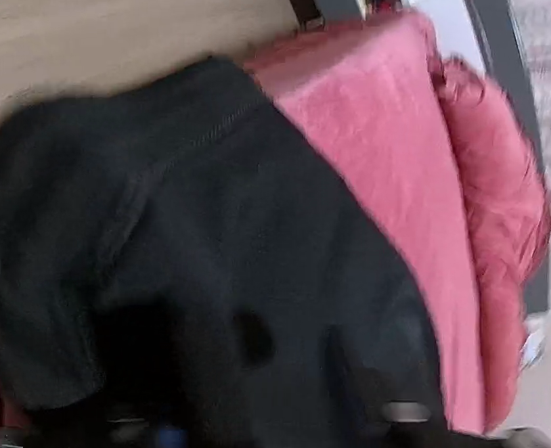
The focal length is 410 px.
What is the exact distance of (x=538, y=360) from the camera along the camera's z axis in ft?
6.95

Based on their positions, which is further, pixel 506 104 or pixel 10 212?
pixel 506 104

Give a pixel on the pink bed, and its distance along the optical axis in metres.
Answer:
(373,135), 0.418 metres

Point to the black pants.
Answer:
[209, 228]

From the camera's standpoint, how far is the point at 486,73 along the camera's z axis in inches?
59.58

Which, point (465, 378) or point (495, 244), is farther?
point (495, 244)

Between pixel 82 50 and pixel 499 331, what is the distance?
151.6 centimetres

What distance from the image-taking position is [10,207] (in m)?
0.07

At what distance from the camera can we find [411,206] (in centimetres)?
49.5

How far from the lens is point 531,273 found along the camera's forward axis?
1824 millimetres

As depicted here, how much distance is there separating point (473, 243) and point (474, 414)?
545 mm

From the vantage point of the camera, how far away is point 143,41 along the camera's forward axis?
75.4 cm

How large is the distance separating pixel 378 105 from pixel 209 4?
747 mm

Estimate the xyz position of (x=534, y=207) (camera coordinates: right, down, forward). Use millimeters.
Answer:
(938, -60, 1239)

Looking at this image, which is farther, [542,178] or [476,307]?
[542,178]

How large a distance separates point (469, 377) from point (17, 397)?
1.09m

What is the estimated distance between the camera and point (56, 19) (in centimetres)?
57.1

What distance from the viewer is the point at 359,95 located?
16.18 inches

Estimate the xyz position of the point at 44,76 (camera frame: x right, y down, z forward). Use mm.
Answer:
(-380, -243, 551)
